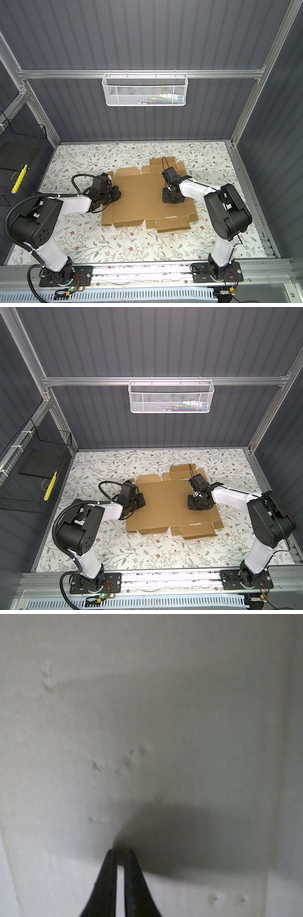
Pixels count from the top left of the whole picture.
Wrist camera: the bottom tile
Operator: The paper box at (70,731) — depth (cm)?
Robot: About 8.1 centimetres from the camera.
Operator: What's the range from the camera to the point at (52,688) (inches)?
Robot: Its depth is about 3.0 inches.
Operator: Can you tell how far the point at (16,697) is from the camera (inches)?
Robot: That's 3.0 inches.
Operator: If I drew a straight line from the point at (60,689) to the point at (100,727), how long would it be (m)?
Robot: Close to 0.026 metres.
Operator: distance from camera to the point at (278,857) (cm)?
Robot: It's roughly 9.8 centimetres from the lens.
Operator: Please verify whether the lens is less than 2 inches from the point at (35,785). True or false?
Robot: False.
